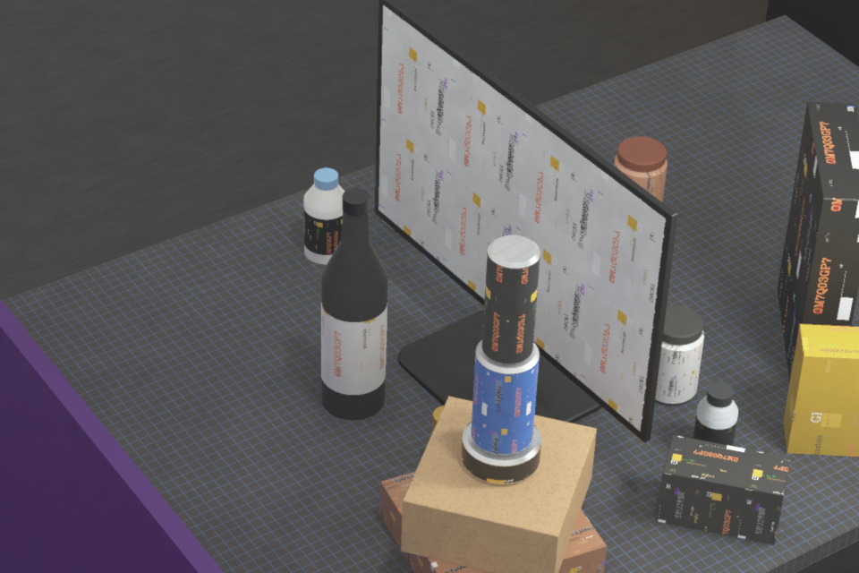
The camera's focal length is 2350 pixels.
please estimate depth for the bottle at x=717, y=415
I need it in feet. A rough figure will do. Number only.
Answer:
9
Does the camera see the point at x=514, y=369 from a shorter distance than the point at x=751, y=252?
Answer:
Yes.
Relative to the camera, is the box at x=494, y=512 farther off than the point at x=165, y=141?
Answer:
No.
